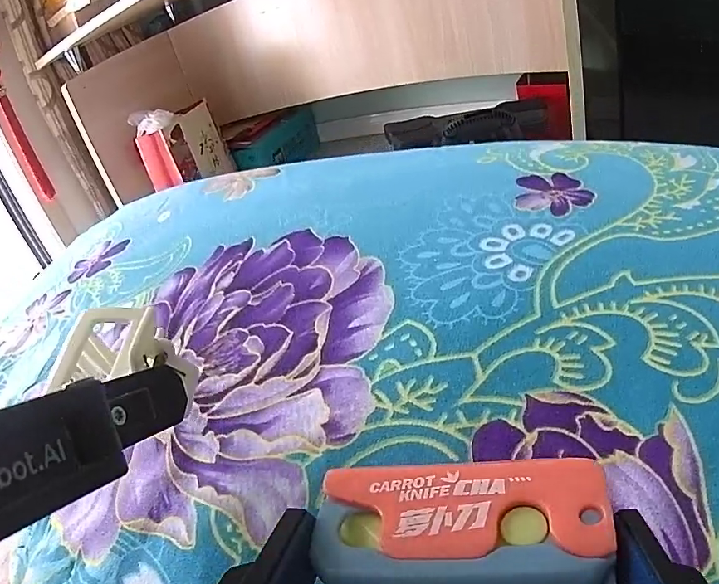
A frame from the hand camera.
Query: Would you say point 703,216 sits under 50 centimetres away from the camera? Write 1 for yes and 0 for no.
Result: 1
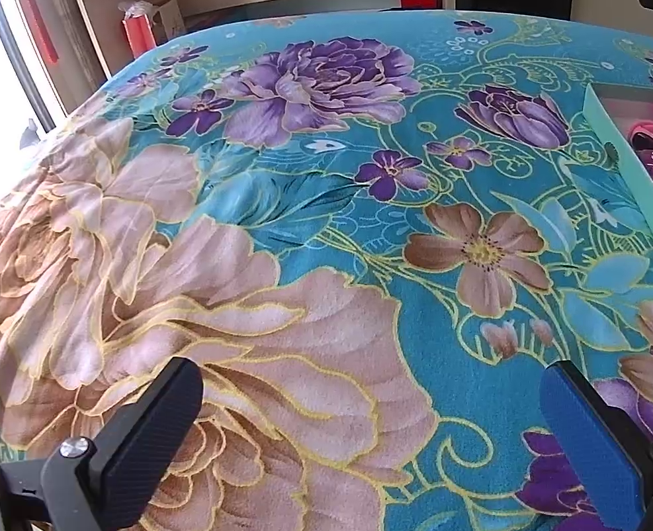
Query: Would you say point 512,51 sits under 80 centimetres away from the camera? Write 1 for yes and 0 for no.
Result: 1
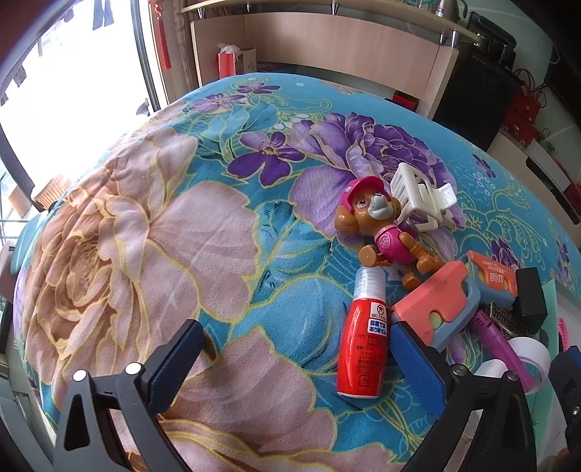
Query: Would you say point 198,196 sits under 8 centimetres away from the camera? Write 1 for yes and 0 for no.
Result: 0
